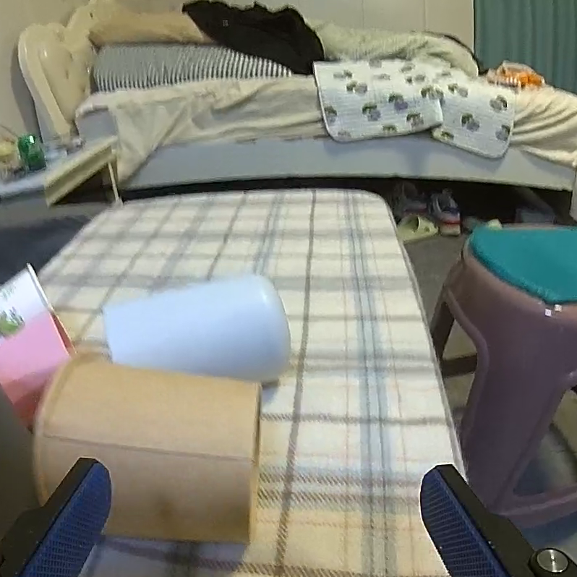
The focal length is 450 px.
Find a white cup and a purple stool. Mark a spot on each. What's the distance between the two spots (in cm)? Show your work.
White cup: at (225, 326), depth: about 24.6 cm
Purple stool: at (558, 310), depth: about 41.3 cm
Offset in the image plane: about 34.3 cm
Depth offset = 41.3 - 24.6 = 16.7 cm
Total distance = sqrt(offset in the image plane^2 + depth offset^2) = sqrt(34.3^2 + 16.7^2) = 38.1 cm
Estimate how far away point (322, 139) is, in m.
1.352
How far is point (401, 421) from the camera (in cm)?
25.3
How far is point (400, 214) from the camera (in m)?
1.624
